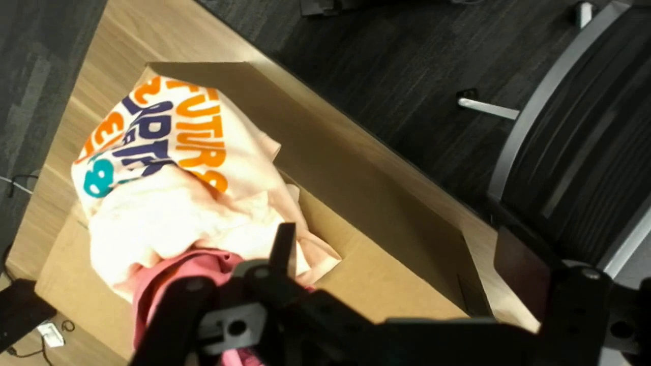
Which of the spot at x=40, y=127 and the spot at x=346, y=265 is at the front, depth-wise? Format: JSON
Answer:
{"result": "spot at x=346, y=265"}
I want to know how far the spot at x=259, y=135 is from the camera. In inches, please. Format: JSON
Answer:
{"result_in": 14.2}
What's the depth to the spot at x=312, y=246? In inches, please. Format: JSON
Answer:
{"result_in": 14.4}
